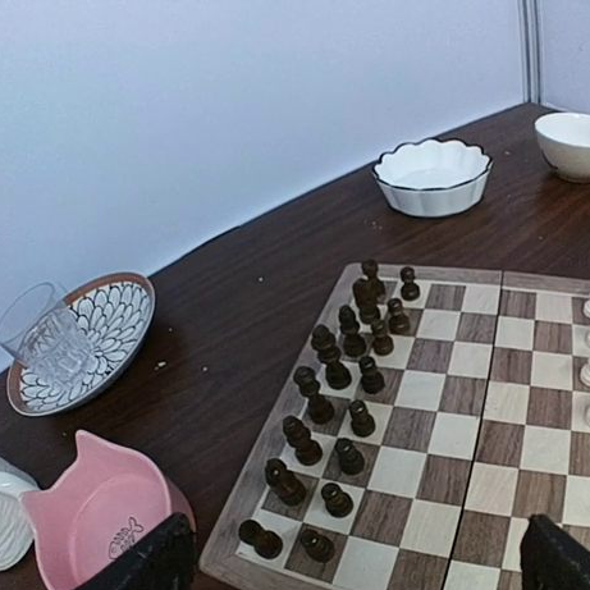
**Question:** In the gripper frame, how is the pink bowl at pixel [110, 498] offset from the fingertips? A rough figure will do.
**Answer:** Left by 8 in, down by 6 in and forward by 5 in

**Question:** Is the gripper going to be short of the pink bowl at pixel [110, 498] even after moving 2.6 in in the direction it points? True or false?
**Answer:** True

